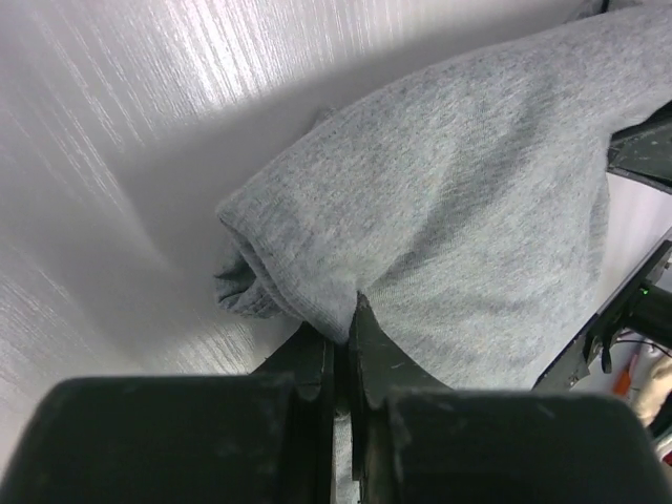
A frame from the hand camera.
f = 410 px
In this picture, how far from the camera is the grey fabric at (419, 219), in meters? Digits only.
0.135
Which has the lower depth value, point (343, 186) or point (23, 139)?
point (23, 139)
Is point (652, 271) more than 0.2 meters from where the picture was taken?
yep
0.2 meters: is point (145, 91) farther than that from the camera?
nope
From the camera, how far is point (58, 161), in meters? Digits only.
0.079
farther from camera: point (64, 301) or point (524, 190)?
point (524, 190)
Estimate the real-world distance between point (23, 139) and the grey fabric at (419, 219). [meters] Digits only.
0.104
